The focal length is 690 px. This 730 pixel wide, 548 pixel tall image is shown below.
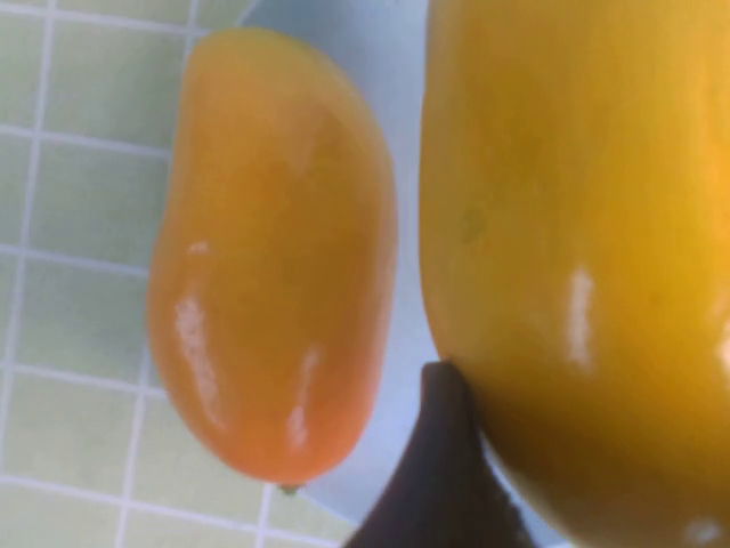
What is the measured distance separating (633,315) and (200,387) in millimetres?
117

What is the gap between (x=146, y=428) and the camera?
248 mm

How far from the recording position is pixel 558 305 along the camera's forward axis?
88 mm

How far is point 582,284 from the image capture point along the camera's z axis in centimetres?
8.6

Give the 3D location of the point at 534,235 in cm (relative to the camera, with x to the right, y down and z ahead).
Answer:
(2.2, -0.7, 8.8)

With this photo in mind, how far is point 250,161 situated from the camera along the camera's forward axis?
167mm

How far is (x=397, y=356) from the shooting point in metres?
0.23

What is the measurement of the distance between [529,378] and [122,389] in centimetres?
18.8

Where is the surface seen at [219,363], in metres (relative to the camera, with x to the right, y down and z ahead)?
(-0.035, 0.018, 0.171)

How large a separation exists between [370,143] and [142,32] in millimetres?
108

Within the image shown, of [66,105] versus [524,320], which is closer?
[524,320]

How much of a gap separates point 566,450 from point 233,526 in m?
0.18

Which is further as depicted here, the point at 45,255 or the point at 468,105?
the point at 45,255

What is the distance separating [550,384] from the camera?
0.09 meters

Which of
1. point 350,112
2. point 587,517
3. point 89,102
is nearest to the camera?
point 587,517

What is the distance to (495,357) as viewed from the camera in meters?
0.10

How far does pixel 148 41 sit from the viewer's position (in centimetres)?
23.6

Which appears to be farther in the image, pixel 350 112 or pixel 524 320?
pixel 350 112

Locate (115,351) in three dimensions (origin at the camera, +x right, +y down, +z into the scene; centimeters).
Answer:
(-8.7, 2.2, 24.5)

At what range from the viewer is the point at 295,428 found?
173 mm

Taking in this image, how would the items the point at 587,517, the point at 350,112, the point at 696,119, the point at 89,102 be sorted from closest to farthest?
1. the point at 696,119
2. the point at 587,517
3. the point at 350,112
4. the point at 89,102

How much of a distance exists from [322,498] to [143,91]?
0.15m

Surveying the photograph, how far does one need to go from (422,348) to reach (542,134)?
0.502 ft
